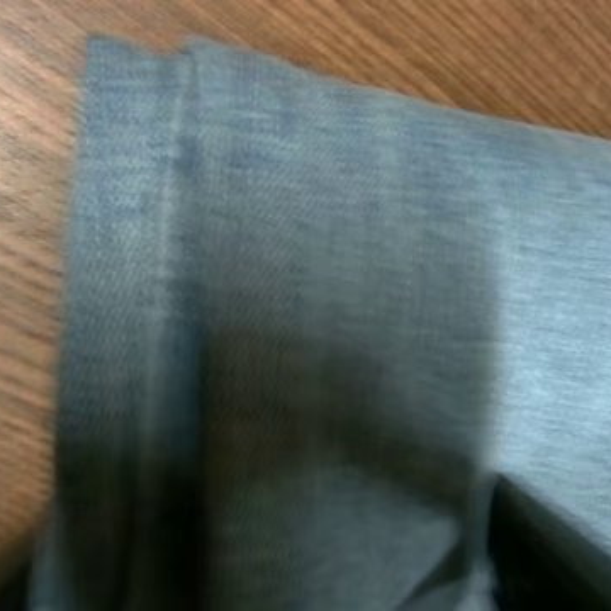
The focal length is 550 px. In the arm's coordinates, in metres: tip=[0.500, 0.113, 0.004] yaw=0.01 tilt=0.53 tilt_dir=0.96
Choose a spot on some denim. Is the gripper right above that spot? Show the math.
Denim: pixel (411, 297)
Where the gripper would land: (295, 496)
Gap right in the image ~ 0.021 m
Gap up in the image ~ 0.035 m
Image right, in the arm's axes = (cos(yaw), sin(yaw)) = (cos(0.01), sin(0.01)) = (1.000, 0.010)
Image up, in the arm's axes = (-sin(yaw), cos(yaw)) = (-0.010, 1.000)
Move = gap right * image right + gap up * image up = 0.021 * (1.000, 0.010) + 0.035 * (-0.010, 1.000) = (0.021, 0.035) m
New position = tip + move = (0.500, 0.113) + (0.021, 0.035) = (0.521, 0.148) m
Distance to move = sqrt(0.021**2 + 0.035**2) = 0.041 m
Lined up (within 0.02 m)? 0.041 >= 0.02, so no
